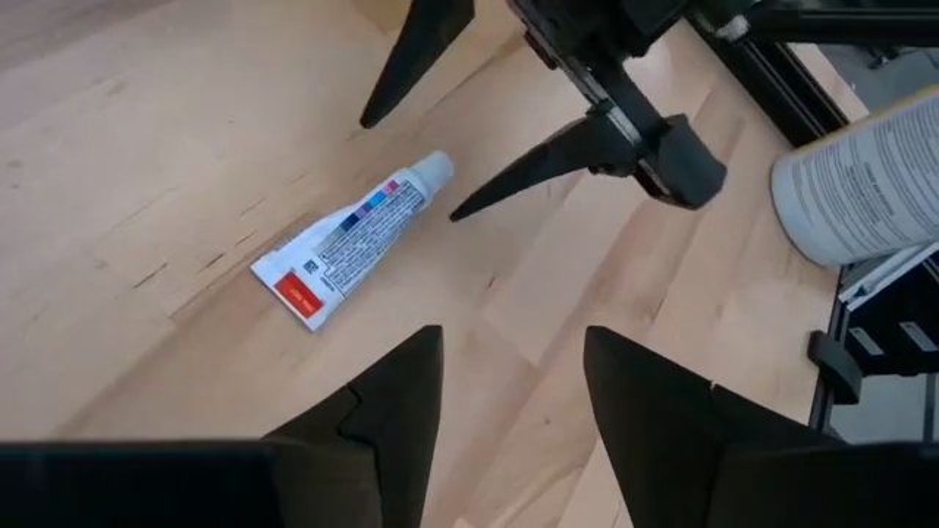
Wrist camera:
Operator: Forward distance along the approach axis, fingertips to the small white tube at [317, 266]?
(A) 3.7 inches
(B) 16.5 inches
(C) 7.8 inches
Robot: (A)
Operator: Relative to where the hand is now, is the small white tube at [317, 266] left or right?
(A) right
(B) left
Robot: (B)
